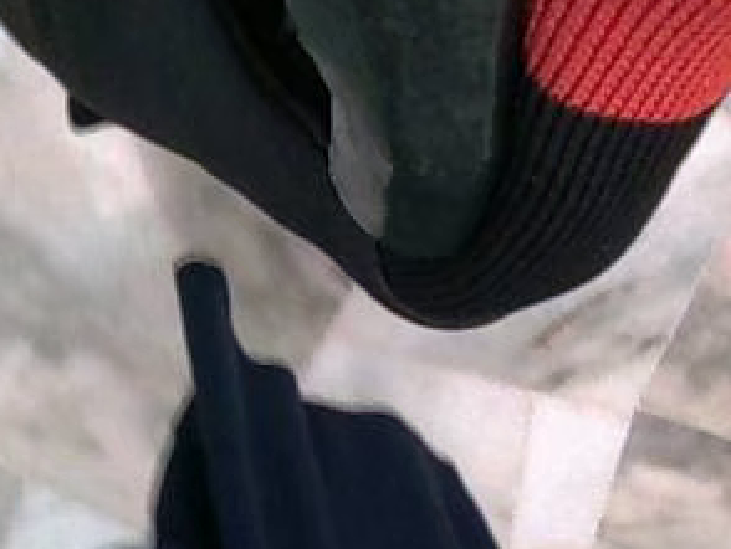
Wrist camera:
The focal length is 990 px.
Of the spot at pixel x=699, y=90 and the spot at pixel x=712, y=373, the one in front from the camera's view is the spot at pixel x=699, y=90.
In the real scene, the spot at pixel x=530, y=286 and the spot at pixel x=401, y=296 are separated by 0.6 in, point to point.
Between the spot at pixel x=6, y=257 and the spot at pixel x=697, y=296, the one lying at greater depth is the spot at pixel x=697, y=296.
Subtracting the depth of the spot at pixel x=578, y=202 from that of the spot at pixel x=401, y=296 gives 0.9 in.
From the lens, the spot at pixel x=530, y=286 is about 3.1 in away.
